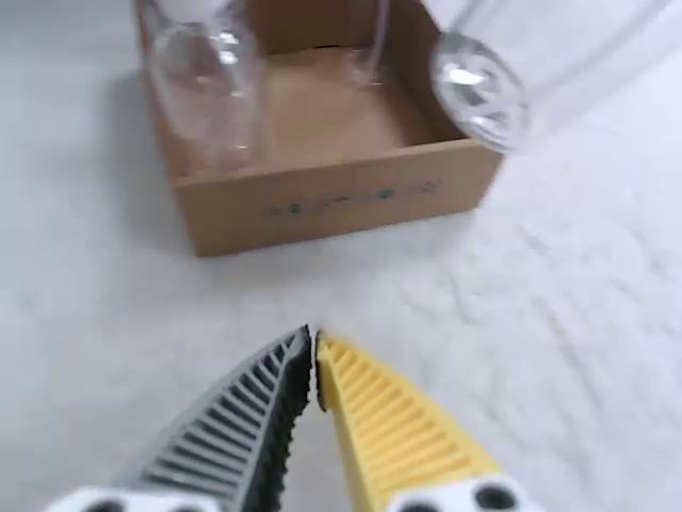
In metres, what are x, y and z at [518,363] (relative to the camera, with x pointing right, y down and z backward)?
(0.088, 0.053, -0.241)

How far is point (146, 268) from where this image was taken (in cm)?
27.0

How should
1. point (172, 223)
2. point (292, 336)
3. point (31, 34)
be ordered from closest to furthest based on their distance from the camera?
point (292, 336) < point (172, 223) < point (31, 34)

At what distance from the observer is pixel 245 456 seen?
8.7 cm

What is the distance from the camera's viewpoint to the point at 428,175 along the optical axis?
0.831 feet

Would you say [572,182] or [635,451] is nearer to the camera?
[635,451]

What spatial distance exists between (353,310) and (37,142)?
0.790ft

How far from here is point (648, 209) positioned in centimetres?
30.5

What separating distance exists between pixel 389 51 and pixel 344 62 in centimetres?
3.6

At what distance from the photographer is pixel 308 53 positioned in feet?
1.196

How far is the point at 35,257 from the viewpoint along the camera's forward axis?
270 mm

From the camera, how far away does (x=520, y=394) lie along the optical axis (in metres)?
0.233

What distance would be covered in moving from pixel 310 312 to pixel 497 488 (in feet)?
0.601

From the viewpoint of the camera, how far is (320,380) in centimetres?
12.5

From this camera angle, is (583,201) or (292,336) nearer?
(292,336)

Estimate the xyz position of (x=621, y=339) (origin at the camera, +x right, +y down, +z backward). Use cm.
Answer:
(14.5, 4.2, -25.1)

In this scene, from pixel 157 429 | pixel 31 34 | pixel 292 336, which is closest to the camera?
pixel 292 336

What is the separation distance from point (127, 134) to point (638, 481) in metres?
0.350

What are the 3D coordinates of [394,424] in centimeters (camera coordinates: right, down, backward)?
(1.0, 3.3, -9.7)

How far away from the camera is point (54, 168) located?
30.7 centimetres

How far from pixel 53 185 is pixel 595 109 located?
0.376 meters

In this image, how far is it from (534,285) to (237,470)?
0.222m
